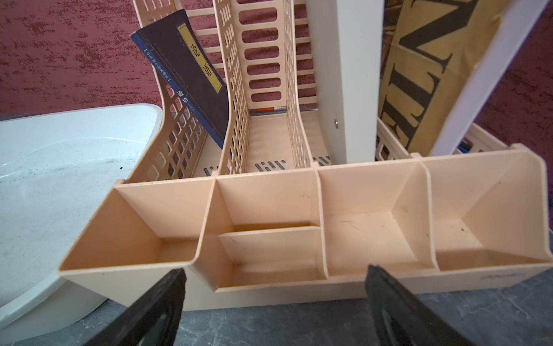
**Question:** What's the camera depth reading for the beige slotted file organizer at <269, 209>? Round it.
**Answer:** 18 cm

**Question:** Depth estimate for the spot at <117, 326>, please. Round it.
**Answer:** 6 cm

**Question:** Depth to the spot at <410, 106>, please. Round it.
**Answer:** 19 cm

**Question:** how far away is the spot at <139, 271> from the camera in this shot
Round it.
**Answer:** 12 cm

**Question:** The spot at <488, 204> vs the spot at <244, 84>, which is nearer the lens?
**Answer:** the spot at <488, 204>

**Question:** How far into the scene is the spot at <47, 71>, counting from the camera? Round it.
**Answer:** 44 cm

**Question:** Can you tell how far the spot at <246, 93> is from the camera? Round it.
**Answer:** 38 cm

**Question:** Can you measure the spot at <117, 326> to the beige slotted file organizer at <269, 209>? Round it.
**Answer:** 13 cm

